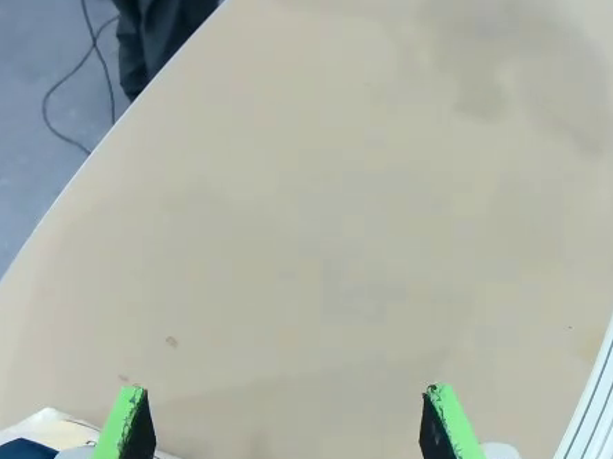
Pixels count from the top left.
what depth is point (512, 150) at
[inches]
22.0 inches
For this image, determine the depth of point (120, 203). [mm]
494 millimeters
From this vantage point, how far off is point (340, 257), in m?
0.499 meters
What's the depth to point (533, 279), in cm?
51.3 centimeters
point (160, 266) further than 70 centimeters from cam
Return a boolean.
false
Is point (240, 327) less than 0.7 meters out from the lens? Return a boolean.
true
